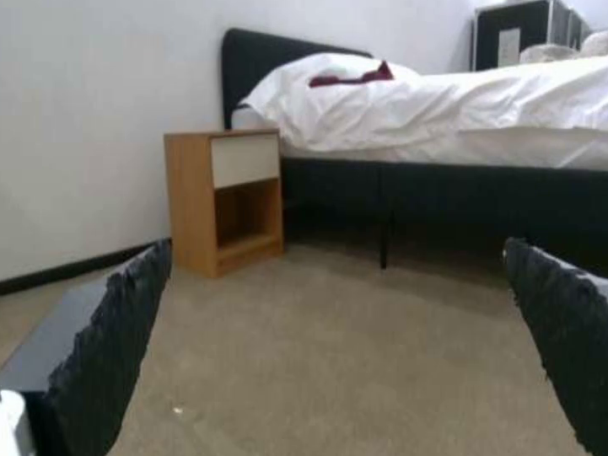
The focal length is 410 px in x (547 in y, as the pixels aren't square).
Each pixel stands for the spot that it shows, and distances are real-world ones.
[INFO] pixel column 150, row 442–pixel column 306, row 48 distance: 2.2 m
